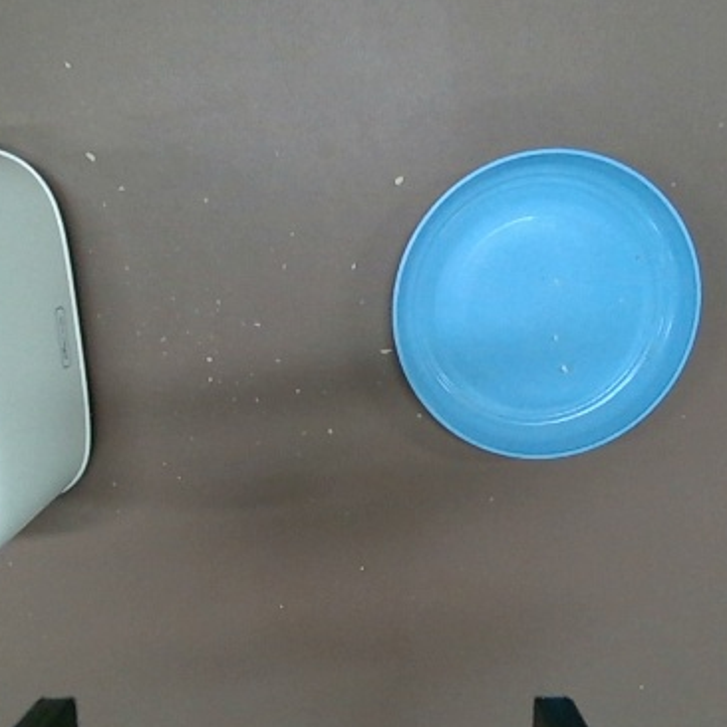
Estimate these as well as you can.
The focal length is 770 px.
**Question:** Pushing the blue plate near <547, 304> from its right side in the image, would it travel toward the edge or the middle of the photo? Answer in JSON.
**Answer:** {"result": "the middle"}

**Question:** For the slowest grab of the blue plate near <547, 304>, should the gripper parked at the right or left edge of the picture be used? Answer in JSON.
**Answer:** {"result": "left"}

